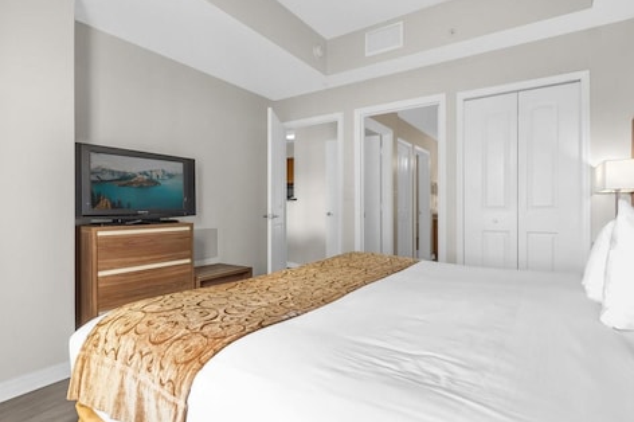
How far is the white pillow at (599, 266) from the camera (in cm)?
143.1
